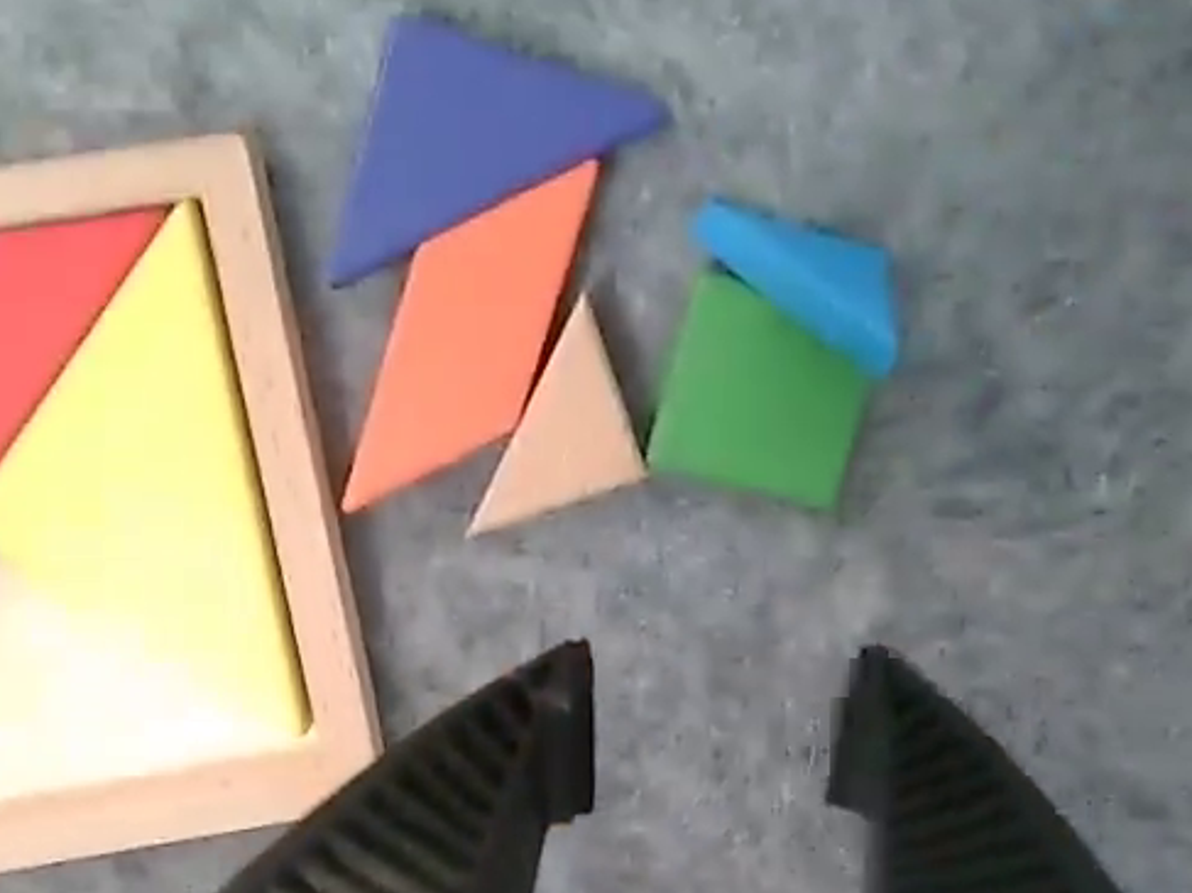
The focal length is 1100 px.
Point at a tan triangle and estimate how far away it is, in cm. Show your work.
Pixel: (561, 429)
Edges: (524, 415), (644, 471)
Span in the image = √((644 - 524)² + (471 - 415)²) = 132 px
Physical span ≈ 2.3 cm
Distance = focal length · physical span / span in the image = 1100 · 2.3 / 132 = 19.2 cm
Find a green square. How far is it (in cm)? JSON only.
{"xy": [757, 392], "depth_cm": 19.4}
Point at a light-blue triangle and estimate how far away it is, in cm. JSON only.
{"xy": [801, 280], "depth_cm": 17.9}
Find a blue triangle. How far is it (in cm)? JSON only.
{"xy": [471, 135], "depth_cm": 18.3}
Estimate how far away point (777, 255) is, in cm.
18.3
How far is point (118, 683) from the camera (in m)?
0.201
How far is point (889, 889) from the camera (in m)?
0.089
